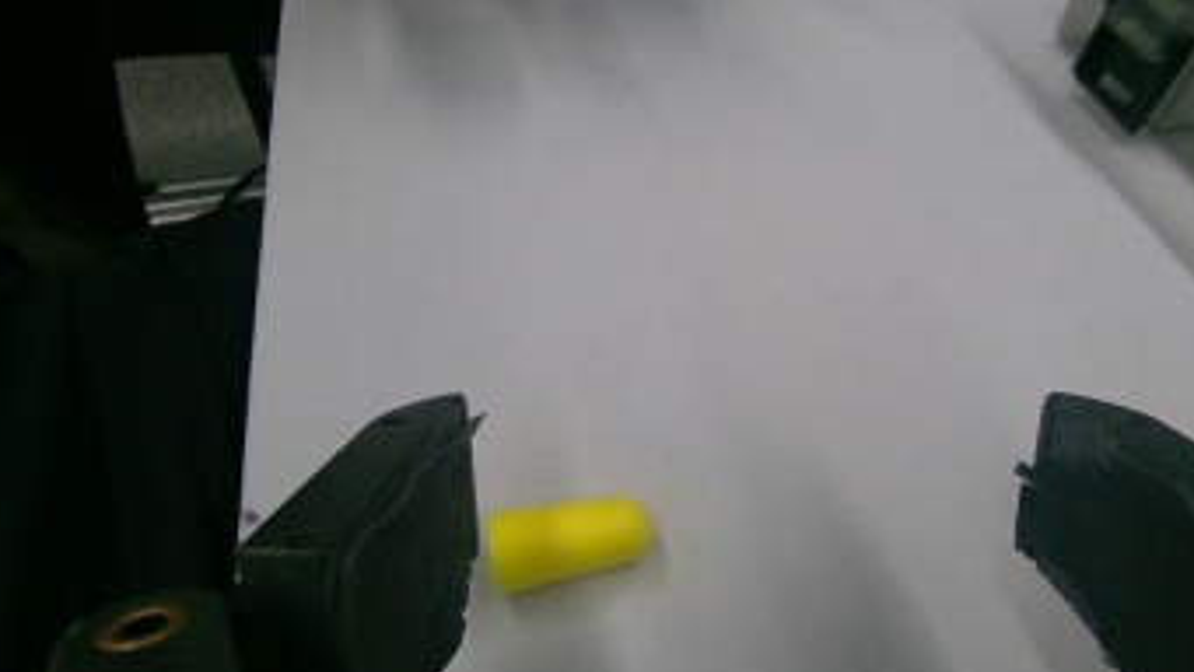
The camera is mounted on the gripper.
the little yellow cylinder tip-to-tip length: 2cm
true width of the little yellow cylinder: 1cm
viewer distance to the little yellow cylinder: 11cm
